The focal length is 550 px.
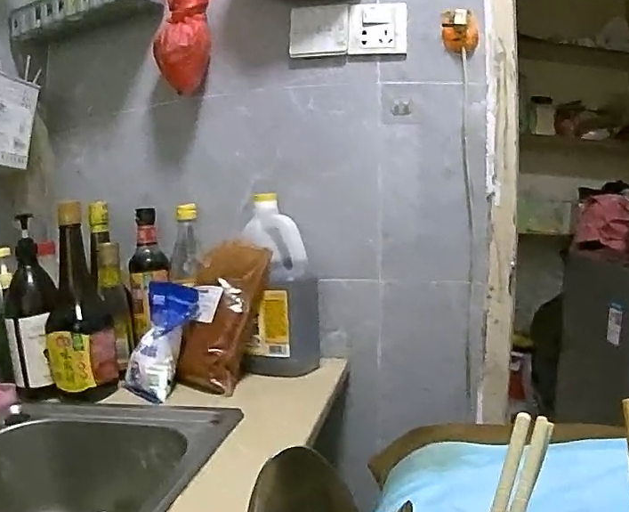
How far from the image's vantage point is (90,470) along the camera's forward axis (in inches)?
24.29

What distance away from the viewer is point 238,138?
83.1 cm

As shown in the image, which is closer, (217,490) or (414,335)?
(217,490)

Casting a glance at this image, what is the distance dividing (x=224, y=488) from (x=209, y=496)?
18 mm

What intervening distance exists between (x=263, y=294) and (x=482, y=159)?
369mm

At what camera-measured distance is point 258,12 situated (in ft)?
2.652

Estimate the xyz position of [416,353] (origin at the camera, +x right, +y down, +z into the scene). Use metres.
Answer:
(0.155, 0.146, 0.811)

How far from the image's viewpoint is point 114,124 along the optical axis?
872mm

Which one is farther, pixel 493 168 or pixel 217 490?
pixel 493 168

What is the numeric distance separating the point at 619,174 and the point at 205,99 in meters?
1.724

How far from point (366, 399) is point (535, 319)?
111.3 cm

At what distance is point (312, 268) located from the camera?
2.713ft

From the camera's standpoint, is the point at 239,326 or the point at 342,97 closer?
the point at 239,326

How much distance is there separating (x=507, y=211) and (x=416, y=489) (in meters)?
0.505

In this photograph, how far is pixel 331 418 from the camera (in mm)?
843

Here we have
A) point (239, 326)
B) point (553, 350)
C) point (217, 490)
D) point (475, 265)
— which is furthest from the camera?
point (553, 350)

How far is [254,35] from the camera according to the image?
2.667 feet

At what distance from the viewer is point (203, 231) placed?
0.854 metres

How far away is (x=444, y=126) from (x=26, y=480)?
752mm

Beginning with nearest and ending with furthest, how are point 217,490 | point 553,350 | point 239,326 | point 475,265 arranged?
point 217,490 < point 239,326 < point 475,265 < point 553,350

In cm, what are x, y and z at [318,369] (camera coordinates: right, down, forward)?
(0.6, 16.2, 77.6)

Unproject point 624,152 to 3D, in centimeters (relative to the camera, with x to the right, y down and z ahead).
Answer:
(118.8, -47.7, 190.3)

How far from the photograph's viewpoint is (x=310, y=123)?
0.808 metres
